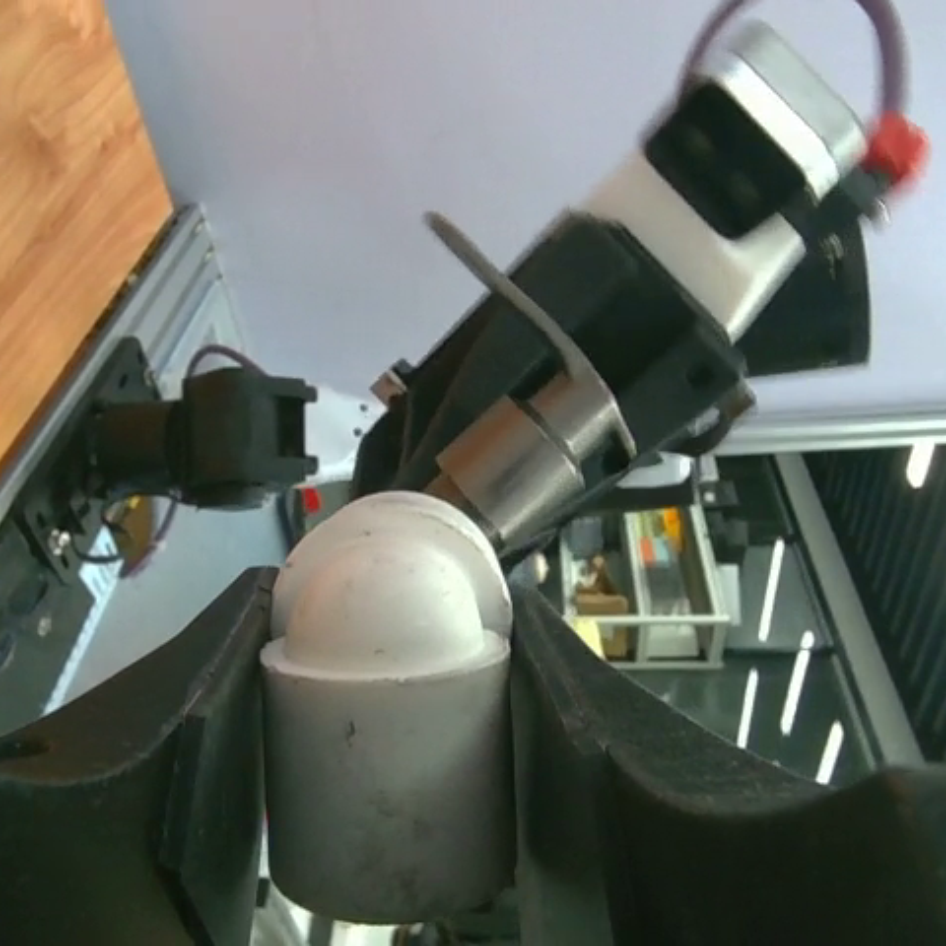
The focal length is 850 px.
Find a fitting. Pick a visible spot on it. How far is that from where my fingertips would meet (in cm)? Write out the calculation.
Where the fingertips would meet: pixel (391, 588), depth ≈ 14.9 cm
Fitting: pixel (389, 736), depth ≈ 10.6 cm
Ahead = object depth − fingertip depth = 10.6 − 14.9 = -4.3 cm
Right of the fingertips ≈ 0.0 cm
Down from the fingertips ≈ 1.3 cm
Total distance = √(ahead² + right² + down²) = √((-4.3)² + 0.0² + 1.3²) = 4.5 cm
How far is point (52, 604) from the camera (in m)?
0.52
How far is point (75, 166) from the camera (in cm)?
58.0
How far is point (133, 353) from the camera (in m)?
0.63
